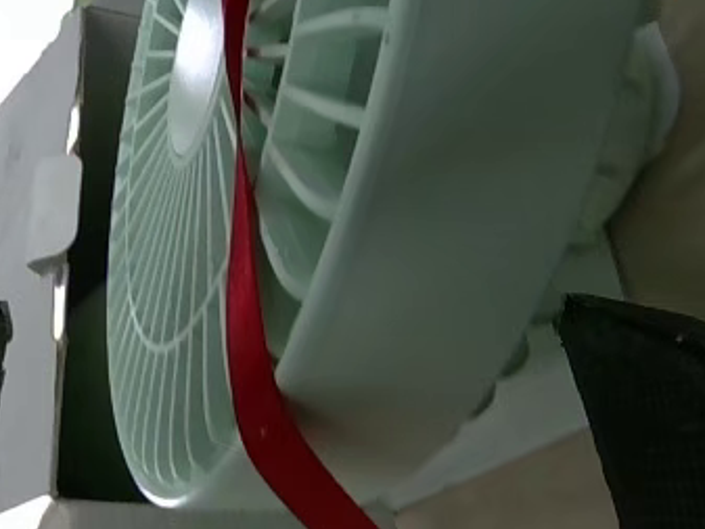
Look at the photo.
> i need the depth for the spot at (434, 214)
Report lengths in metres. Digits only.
0.075
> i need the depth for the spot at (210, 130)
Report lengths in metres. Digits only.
0.127
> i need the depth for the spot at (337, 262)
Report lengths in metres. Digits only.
0.076
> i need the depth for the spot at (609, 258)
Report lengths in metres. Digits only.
0.150
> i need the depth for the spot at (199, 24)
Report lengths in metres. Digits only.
0.146
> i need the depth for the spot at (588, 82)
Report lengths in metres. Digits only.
0.074
